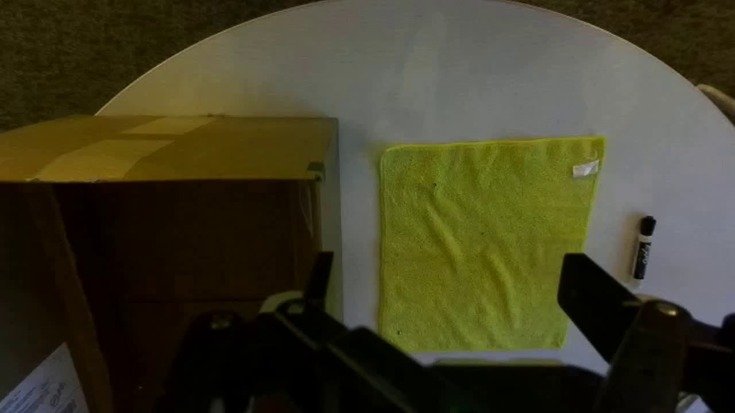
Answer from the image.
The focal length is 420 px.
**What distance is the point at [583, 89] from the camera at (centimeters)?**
Estimated at 55.5 cm.

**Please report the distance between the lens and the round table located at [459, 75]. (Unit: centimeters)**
Roughly 54.8 cm from the viewpoint.

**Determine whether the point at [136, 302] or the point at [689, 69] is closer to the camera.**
The point at [136, 302] is closer to the camera.

